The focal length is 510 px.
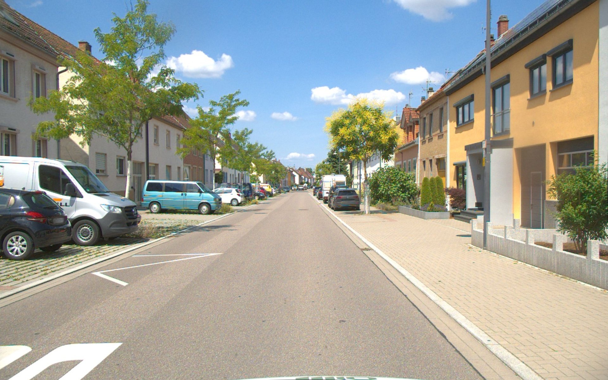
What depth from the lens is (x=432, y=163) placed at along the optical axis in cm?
3379

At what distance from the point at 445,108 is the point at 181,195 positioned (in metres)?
16.4

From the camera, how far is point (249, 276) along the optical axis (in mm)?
9004

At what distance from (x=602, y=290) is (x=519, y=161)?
13.6 metres

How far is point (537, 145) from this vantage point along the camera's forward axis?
18610mm

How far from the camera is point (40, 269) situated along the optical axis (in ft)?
33.7

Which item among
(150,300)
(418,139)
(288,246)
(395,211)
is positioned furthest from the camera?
(418,139)

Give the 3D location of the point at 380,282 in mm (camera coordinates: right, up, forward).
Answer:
(1192, -1515, 8511)

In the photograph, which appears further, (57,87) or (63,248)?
(57,87)

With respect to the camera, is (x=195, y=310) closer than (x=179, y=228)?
Yes

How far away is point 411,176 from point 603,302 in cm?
3305

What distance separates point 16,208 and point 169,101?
771 centimetres

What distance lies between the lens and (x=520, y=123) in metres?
19.4

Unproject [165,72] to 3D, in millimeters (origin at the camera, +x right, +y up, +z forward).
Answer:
(-4755, 3595, 16913)

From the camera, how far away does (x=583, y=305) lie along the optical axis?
21.1 feet

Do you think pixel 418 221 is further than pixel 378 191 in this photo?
No

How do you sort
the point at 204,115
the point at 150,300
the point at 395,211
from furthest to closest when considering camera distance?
the point at 204,115 > the point at 395,211 > the point at 150,300

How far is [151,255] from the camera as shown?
12.5 metres

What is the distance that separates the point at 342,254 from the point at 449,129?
19.5 metres

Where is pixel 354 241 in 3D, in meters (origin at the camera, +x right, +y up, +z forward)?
(1.34, -1.53, 14.97)

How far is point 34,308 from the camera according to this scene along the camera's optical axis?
7.04m

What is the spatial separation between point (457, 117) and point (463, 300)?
22.5 m

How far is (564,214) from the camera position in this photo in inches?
401
